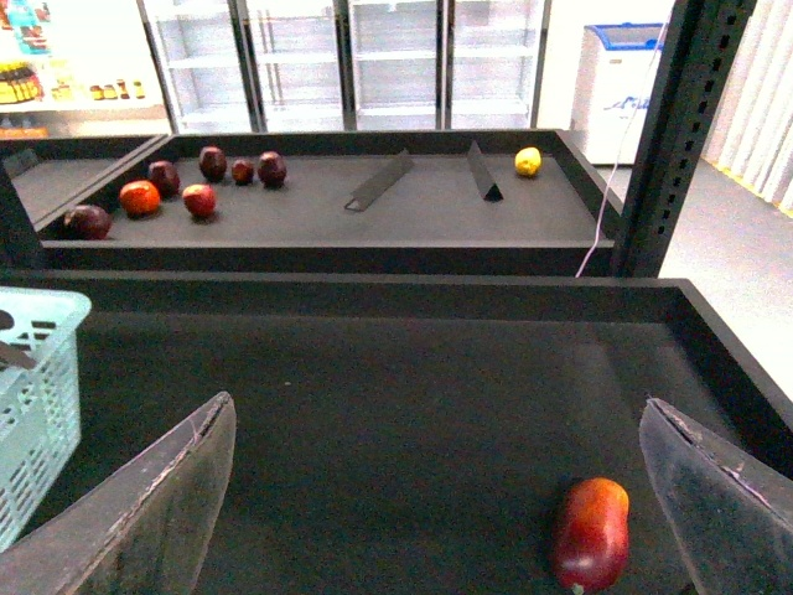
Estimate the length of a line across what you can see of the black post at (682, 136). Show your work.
Real span ≈ 8.1 cm
Edges: (646, 124), (703, 144)
Span in pixels = √((703 - 646)² + (144 - 124)²) = 60 px
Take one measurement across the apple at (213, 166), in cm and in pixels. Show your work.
Real span ≈ 9.4 cm
Edges: (213, 146), (213, 181)
Span in pixels = 181 - 146 = 35 px
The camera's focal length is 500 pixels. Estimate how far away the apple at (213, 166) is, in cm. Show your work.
Distance from the camera = focal length · real span / span in pixels = 500 · 9.4 / 35 = 134.3 cm
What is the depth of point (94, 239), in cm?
104.3
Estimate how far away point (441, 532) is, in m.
0.50
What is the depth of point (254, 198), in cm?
125.4
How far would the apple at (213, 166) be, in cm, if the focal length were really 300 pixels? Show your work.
Distance from the camera = focal length · real span / span in pixels = 300 · 9.4 / 35 = 80.6 cm
